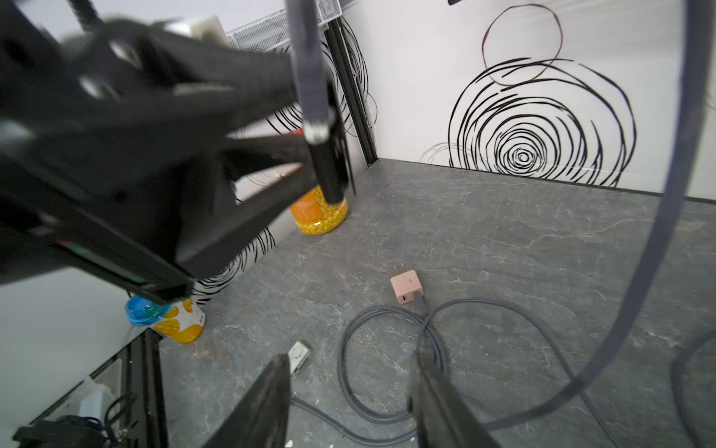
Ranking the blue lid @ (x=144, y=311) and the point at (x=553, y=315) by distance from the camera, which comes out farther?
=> blue lid @ (x=144, y=311)
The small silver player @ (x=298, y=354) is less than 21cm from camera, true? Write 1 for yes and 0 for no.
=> 0
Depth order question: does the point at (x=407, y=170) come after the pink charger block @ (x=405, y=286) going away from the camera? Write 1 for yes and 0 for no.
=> 1
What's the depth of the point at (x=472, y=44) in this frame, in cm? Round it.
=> 48
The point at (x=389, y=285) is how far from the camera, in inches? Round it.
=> 17
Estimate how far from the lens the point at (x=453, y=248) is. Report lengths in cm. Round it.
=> 43
